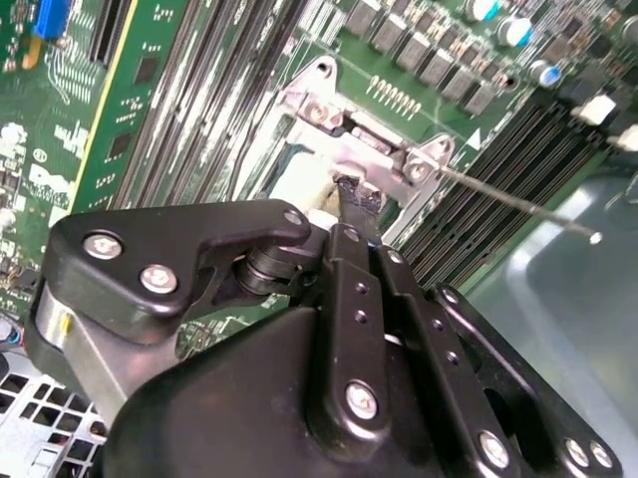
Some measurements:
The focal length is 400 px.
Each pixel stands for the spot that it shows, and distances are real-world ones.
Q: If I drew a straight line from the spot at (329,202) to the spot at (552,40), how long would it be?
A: Around 9.7 centimeters.
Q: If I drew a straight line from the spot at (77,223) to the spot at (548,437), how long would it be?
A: Around 10.1 centimeters.
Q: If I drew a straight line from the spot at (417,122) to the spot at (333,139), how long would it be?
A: Around 3.3 centimeters.
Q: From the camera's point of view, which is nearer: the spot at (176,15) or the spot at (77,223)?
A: The spot at (77,223).
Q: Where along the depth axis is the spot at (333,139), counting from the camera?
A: Around 15.0 centimeters.
